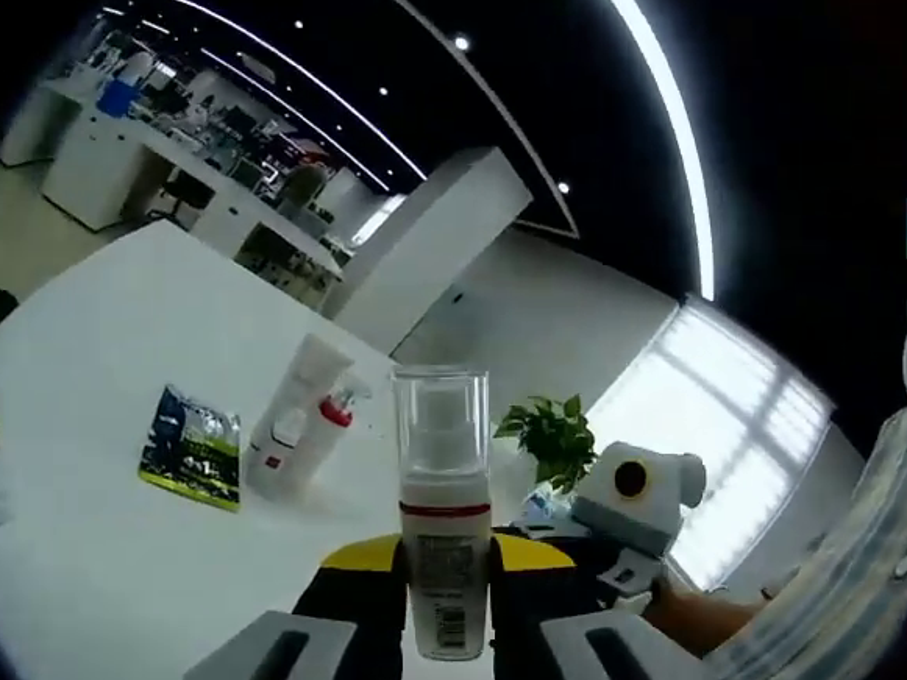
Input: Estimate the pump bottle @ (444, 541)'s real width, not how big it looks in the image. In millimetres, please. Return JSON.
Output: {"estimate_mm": 28}
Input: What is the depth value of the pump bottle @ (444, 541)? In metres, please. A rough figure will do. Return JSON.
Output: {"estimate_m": 0.09}
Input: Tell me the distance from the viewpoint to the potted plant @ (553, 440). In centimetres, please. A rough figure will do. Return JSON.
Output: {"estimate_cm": 101}
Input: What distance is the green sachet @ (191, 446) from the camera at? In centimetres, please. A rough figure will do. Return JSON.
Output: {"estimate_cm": 28}
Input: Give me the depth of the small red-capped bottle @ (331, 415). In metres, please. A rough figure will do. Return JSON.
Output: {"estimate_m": 0.35}
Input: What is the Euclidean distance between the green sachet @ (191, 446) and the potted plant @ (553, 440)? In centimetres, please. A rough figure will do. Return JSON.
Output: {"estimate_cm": 97}
